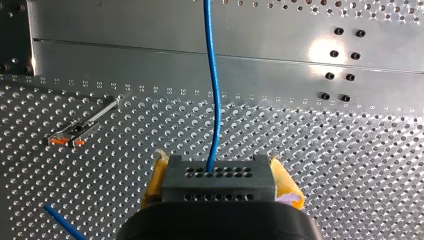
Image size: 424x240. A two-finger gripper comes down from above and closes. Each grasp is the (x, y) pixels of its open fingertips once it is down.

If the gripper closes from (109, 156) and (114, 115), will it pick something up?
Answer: No

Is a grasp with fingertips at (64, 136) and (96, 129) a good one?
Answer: No

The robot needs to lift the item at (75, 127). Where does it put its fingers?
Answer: [[48, 125], [99, 142]]

